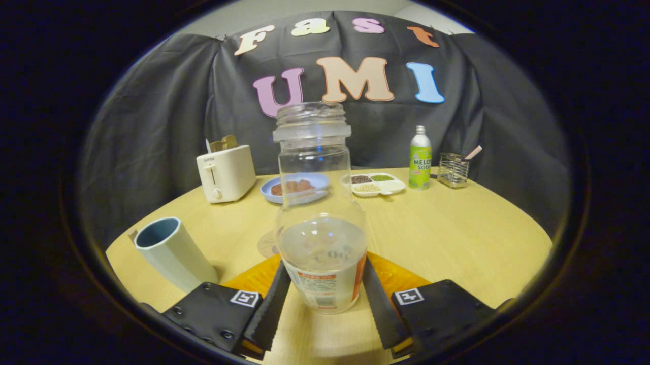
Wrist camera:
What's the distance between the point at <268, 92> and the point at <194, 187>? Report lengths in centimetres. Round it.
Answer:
72 centimetres
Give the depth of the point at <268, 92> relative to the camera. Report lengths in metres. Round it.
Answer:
About 0.70 metres from the camera.
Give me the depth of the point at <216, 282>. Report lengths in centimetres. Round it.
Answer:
The depth is 14 centimetres.
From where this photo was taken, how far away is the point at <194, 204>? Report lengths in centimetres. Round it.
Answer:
About 40 centimetres.
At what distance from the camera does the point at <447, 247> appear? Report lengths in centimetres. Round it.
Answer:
It's roughly 19 centimetres from the lens.
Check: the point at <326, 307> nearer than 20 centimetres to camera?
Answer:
Yes.
